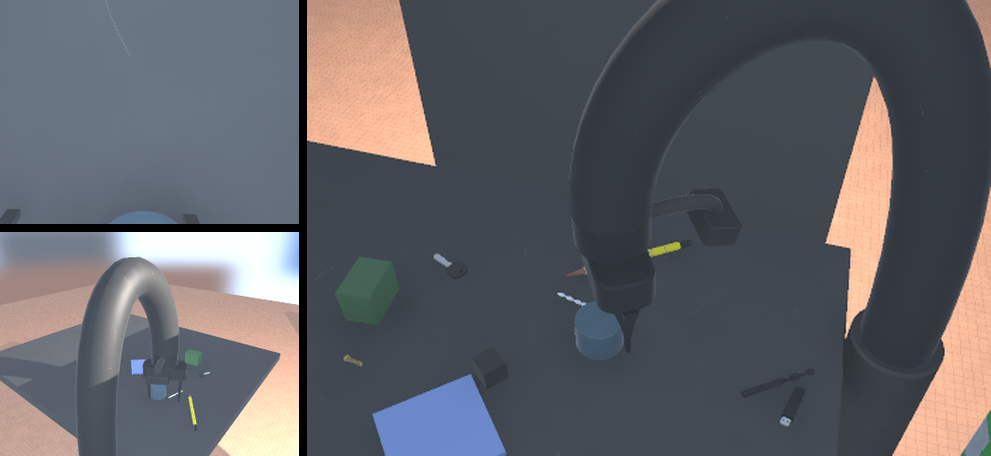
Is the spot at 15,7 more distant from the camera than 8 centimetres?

yes

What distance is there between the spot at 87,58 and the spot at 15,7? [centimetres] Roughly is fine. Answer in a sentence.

The 3D distance between the spot at 87,58 and the spot at 15,7 comes to 4 centimetres.

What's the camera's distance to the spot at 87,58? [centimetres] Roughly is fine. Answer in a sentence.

In camera coordinates, the spot at 87,58 has a depth of 11 centimetres.

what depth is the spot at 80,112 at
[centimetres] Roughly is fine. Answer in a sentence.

The distance from the camera to the spot at 80,112 is 12 centimetres.

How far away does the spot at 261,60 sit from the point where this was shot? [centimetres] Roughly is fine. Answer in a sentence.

The distance from the camera to the spot at 261,60 comes out to 12 centimetres.

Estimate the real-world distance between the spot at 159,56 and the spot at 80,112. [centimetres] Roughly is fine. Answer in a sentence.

The distance separating the spot at 159,56 and the spot at 80,112 is roughly 4 centimetres.

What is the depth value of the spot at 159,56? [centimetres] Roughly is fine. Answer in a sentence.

The camera is separated from the spot at 159,56 by 12 centimetres.

